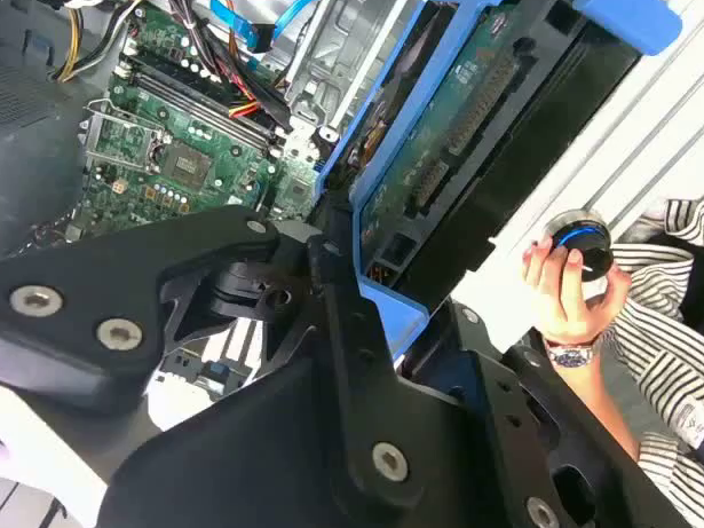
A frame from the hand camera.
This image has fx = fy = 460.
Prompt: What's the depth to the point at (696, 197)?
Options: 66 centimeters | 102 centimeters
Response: 66 centimeters

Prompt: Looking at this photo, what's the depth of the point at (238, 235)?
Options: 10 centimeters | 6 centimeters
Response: 10 centimeters

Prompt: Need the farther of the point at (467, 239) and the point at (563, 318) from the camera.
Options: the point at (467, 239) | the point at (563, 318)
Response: the point at (563, 318)

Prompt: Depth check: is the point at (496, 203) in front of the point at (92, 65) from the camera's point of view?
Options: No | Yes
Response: Yes

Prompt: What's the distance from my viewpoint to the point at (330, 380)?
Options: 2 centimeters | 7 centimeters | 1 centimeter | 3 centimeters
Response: 7 centimeters

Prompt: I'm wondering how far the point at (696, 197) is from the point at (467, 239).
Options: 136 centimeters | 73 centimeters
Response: 73 centimeters

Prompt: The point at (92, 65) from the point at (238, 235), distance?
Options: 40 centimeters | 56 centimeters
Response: 40 centimeters

